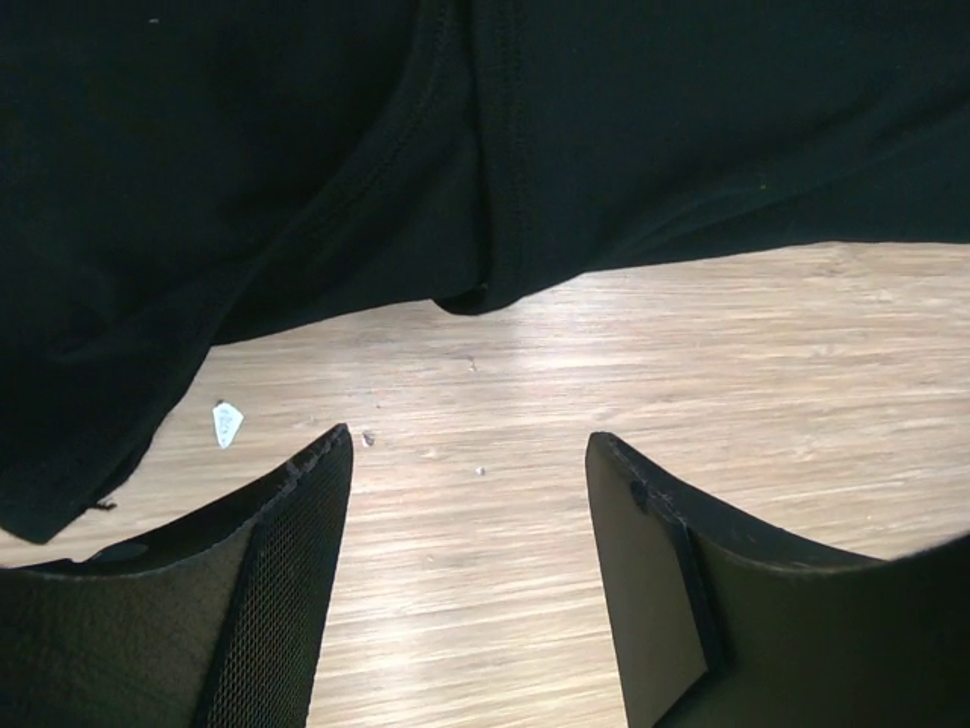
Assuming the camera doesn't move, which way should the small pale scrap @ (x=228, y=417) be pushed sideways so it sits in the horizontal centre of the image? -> right
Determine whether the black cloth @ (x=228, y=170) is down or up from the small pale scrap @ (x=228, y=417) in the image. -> up
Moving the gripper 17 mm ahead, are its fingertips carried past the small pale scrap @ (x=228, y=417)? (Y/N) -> N.
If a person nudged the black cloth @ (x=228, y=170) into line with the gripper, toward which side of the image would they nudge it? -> right
